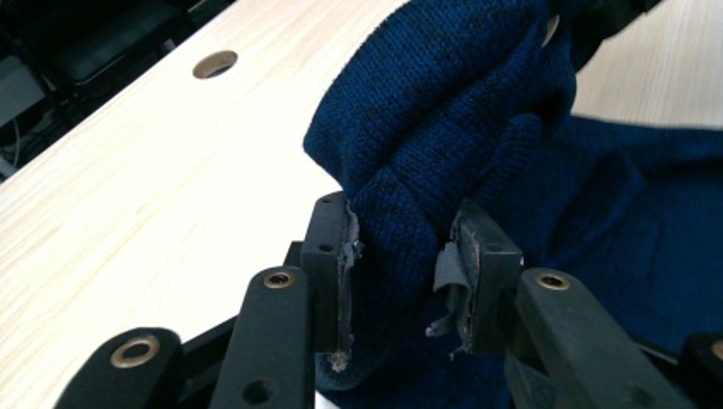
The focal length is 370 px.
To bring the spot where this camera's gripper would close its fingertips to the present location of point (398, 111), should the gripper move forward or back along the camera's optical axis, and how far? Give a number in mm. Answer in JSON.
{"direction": "back", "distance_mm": 25}

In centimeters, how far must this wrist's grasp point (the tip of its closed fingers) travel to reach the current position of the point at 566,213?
12.6

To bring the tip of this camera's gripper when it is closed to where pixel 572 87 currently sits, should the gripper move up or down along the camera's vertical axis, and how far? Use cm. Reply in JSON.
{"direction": "up", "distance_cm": 4.0}

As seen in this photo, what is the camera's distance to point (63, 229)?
28.2cm

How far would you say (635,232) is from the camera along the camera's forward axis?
18.2 cm

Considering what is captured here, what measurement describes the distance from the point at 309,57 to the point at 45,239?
10.54 inches

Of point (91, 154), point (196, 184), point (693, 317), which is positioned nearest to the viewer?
point (693, 317)

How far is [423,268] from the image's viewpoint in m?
0.092

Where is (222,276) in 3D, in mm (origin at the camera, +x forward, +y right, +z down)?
(225, -85, 44)

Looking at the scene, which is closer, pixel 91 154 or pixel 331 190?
pixel 331 190

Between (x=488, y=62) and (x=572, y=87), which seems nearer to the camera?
(x=488, y=62)

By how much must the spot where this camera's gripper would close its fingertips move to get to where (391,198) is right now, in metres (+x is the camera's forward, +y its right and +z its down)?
(-0.020, -0.003, -0.003)

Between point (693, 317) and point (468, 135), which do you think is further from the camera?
point (693, 317)

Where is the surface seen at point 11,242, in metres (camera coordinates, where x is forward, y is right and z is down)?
(0.285, -0.272, 0.029)

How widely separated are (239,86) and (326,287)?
0.326 m

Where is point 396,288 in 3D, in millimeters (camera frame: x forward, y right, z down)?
(95, 9, 22)

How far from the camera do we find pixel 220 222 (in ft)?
0.827

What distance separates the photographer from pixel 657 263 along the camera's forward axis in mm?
172

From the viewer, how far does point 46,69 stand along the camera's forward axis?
1.006 m

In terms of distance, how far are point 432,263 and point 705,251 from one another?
0.161 meters

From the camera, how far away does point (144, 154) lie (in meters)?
0.320

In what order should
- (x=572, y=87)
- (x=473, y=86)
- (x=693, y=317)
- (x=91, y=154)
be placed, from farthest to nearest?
(x=91, y=154)
(x=693, y=317)
(x=572, y=87)
(x=473, y=86)

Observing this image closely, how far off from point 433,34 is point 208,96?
312mm

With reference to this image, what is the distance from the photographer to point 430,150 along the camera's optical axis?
0.088 meters

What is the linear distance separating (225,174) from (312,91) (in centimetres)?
10.6

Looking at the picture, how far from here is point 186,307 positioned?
0.217 m

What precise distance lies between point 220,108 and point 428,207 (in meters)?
0.299
